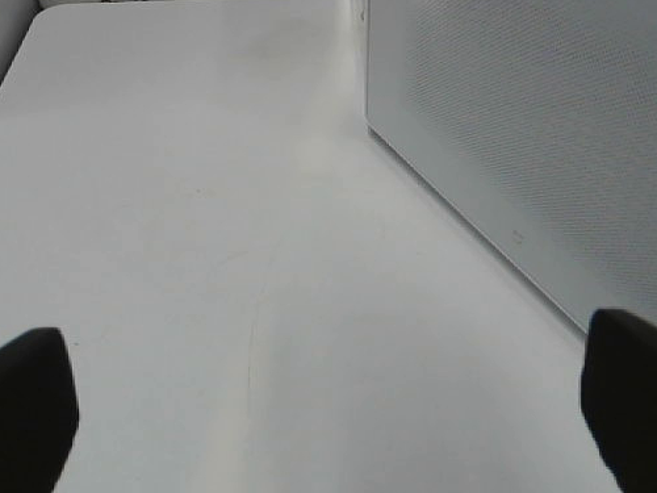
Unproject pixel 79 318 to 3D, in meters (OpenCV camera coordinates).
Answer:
(-0.167, 0.048, 0.439)

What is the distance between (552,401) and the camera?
0.39m

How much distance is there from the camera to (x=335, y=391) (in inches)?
15.63

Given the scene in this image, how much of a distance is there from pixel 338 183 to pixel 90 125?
0.23 m

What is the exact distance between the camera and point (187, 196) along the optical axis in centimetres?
50.9

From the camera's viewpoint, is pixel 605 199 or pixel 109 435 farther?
pixel 109 435

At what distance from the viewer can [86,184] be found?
523mm

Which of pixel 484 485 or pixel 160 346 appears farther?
pixel 160 346

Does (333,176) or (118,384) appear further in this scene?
(333,176)

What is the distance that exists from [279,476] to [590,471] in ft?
0.56

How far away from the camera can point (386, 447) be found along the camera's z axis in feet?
1.22

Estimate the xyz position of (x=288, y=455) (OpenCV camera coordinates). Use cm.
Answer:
(-2.3, 11.9, 37.3)

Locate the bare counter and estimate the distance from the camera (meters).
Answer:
[175,208], 0.501 meters

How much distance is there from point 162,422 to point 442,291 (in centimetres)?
19.7

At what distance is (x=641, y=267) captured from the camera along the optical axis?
13.30 inches

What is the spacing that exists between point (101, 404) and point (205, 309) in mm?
86

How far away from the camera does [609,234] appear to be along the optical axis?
1.147 ft

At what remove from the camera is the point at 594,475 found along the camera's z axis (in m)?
0.36
